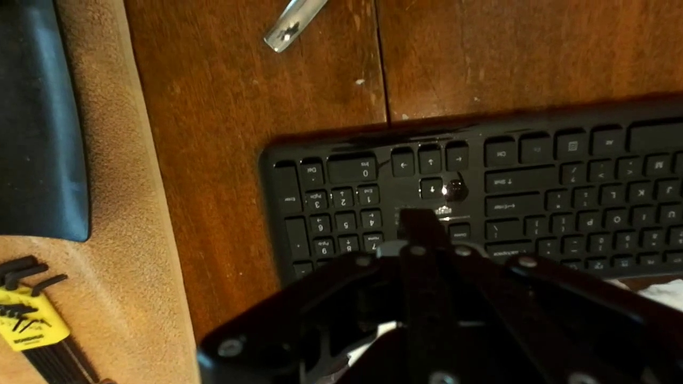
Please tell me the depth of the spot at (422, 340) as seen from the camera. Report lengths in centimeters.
8.0 centimeters.

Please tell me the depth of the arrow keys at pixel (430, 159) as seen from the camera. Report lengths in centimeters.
27.3 centimeters.

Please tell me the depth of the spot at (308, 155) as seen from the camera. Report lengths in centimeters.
27.9 centimeters.

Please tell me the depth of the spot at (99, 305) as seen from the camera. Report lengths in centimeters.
34.8 centimeters.

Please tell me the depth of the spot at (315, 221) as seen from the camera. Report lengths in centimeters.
29.2 centimeters.

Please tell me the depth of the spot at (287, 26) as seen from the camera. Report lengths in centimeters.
25.1 centimeters.

